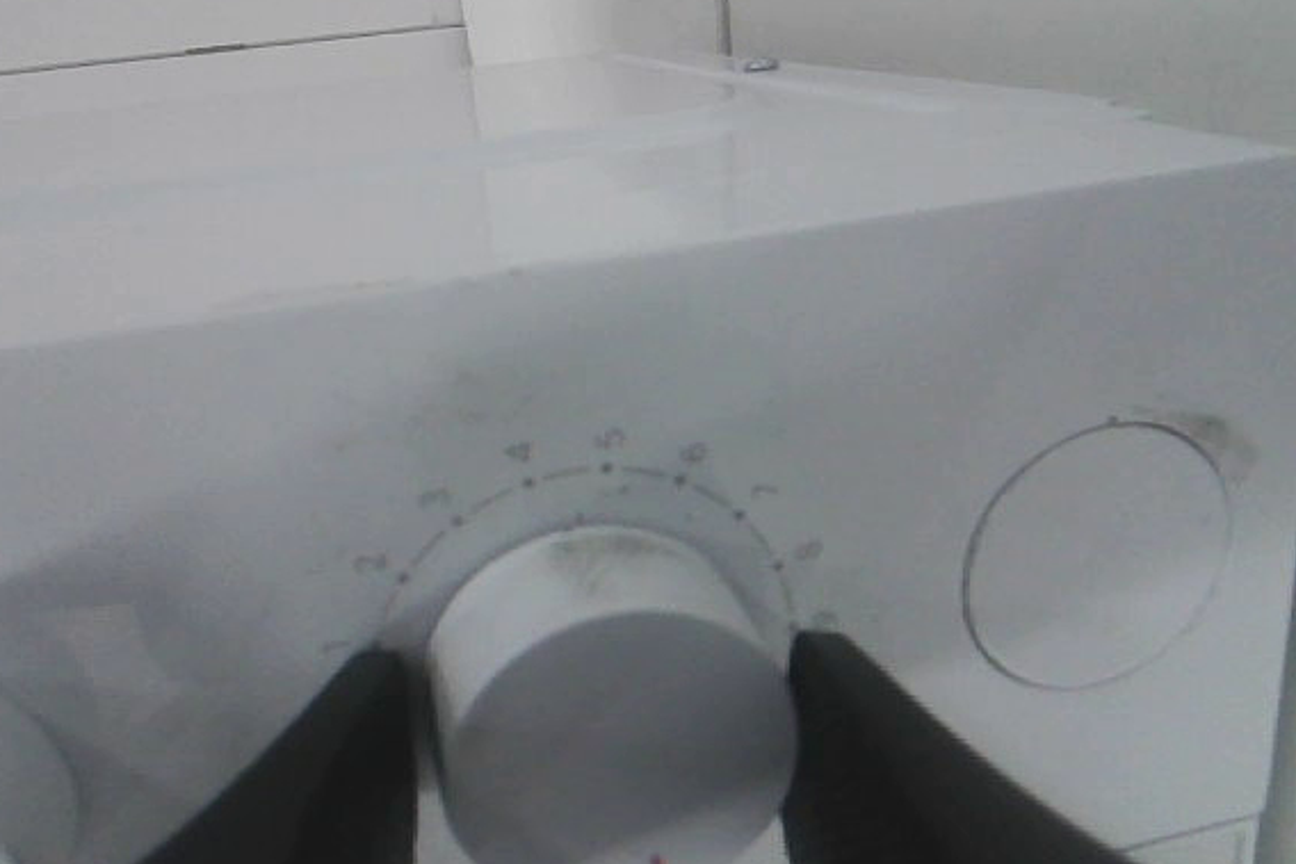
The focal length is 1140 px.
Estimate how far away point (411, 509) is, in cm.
11.6
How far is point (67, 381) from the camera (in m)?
0.106
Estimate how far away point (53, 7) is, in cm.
62.4
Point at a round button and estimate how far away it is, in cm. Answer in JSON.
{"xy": [1098, 555], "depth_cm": 13.5}
